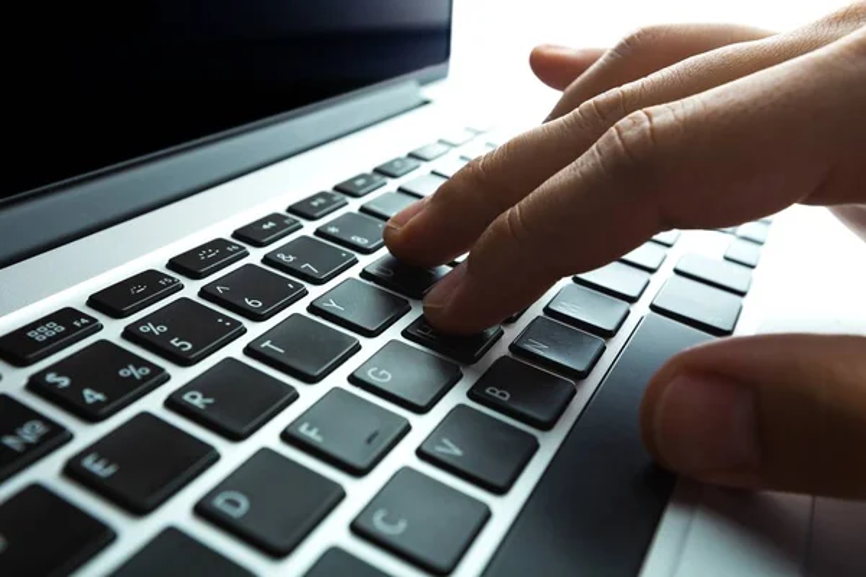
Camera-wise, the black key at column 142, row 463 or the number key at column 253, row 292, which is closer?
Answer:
In the comparison between the black key at column 142, row 463 and the number key at column 253, row 292, the closer to the camera is the black key.
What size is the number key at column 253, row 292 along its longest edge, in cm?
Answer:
The length of the number key at column 253, row 292 is about 1.7 centimeters.
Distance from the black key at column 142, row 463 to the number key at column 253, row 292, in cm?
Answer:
The number key at column 253, row 292 and the black key at column 142, row 463 are 4.4 centimeters apart.
